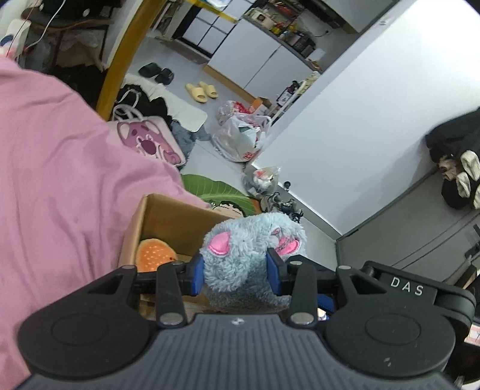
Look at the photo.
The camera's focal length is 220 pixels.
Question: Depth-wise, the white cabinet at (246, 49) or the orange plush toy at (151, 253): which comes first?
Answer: The orange plush toy

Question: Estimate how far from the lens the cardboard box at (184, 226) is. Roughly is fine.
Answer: 0.24m

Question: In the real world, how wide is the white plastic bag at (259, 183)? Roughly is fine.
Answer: 0.20m

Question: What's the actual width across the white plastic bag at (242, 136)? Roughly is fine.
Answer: 0.26m

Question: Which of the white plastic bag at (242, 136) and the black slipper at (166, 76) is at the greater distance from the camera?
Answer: The black slipper

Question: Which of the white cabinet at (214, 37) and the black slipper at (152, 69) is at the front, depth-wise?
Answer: The black slipper

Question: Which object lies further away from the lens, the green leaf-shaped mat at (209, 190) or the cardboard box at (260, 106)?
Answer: The cardboard box

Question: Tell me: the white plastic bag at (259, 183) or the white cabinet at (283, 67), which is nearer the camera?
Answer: The white plastic bag

